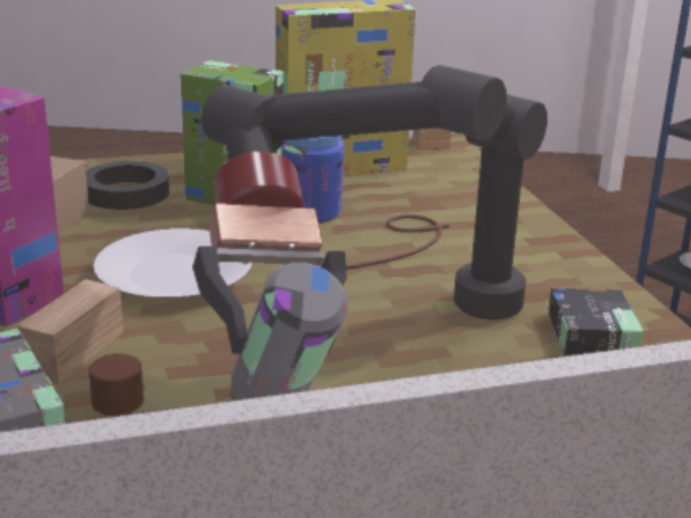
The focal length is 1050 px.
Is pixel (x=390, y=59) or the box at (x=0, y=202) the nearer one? the box at (x=0, y=202)
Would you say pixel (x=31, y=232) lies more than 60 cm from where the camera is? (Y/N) Y
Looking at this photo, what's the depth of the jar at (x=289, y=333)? 74.5 cm
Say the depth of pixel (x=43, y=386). 77.0 cm
